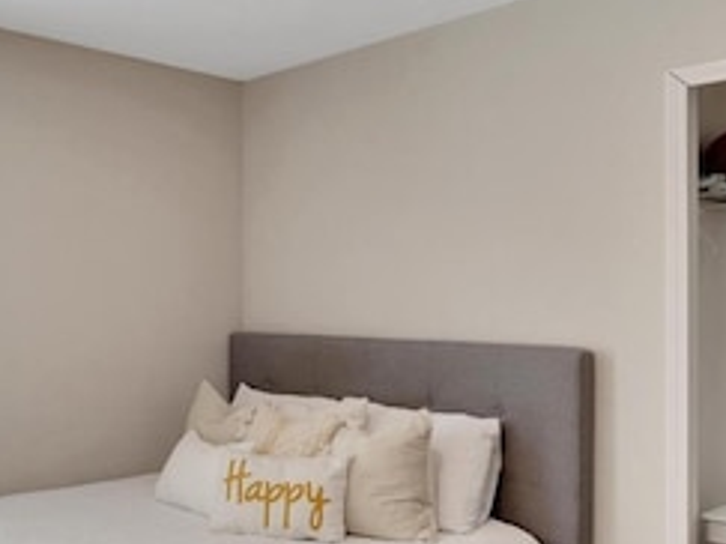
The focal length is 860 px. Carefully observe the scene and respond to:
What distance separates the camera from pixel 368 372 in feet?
11.5

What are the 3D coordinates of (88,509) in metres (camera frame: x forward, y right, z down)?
(2.89, -0.98, 0.85)

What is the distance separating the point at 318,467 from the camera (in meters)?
2.75

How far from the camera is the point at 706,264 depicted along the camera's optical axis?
3529mm

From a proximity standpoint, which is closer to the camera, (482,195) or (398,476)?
(398,476)

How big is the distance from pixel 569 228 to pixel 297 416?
1143 millimetres

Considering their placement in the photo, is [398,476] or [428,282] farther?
[428,282]

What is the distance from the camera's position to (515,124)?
10.7 ft

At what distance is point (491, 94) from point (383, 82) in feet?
1.66

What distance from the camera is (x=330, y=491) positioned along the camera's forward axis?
8.86 ft

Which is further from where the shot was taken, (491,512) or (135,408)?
(135,408)

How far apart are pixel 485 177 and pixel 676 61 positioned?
28.0 inches

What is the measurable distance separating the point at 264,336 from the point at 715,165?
6.12ft

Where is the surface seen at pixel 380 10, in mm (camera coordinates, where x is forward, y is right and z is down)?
(3288, 40, -962)

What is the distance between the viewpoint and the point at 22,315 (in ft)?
10.6

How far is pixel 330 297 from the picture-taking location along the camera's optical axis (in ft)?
12.4

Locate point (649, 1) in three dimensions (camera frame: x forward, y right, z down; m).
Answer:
(3.01, 0.87, -0.85)

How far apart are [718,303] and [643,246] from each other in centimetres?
73

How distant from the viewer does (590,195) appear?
310 centimetres

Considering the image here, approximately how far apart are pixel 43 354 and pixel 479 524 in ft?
5.81

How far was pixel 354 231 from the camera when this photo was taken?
372cm
